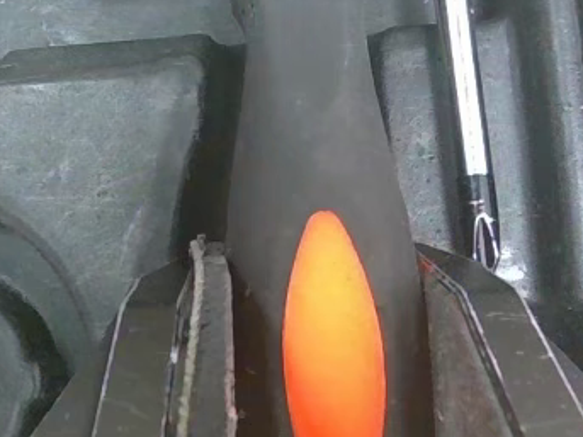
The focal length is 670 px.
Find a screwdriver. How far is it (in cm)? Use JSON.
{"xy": [325, 295], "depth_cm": 8.0}
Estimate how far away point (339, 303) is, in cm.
8.0
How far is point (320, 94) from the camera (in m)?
0.09
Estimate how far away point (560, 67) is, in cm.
10.1
